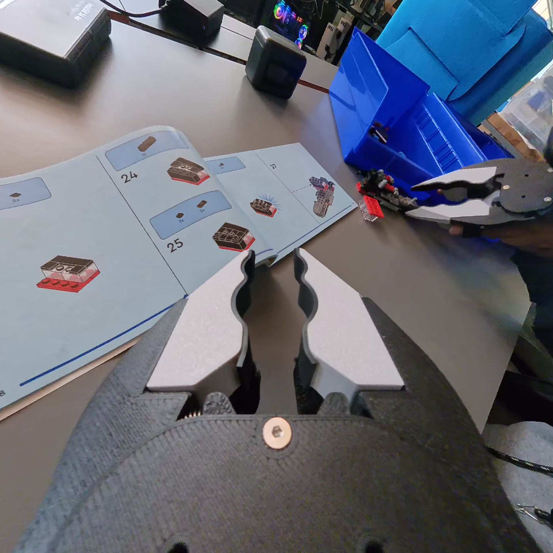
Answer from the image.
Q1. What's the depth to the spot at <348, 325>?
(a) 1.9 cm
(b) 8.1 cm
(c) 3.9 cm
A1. b

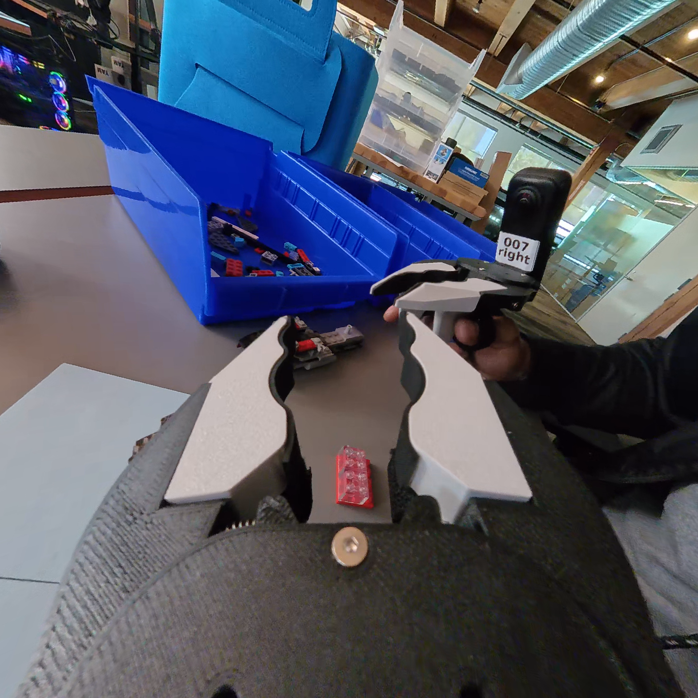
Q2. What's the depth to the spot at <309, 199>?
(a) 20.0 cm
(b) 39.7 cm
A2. b

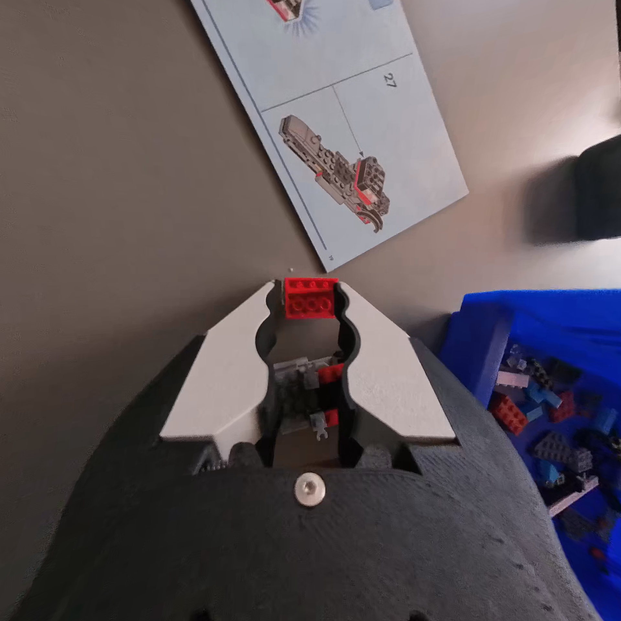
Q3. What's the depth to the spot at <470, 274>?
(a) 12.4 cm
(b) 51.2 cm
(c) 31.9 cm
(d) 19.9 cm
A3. d

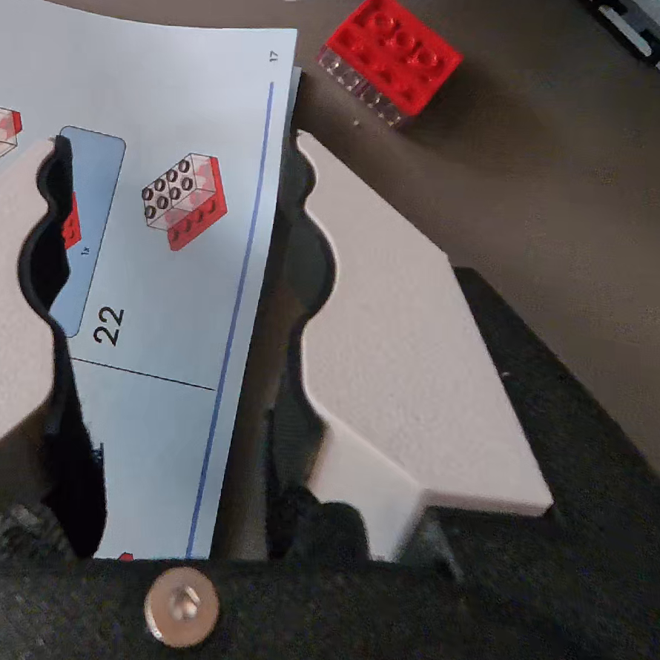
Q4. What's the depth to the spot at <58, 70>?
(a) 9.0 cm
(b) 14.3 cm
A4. b

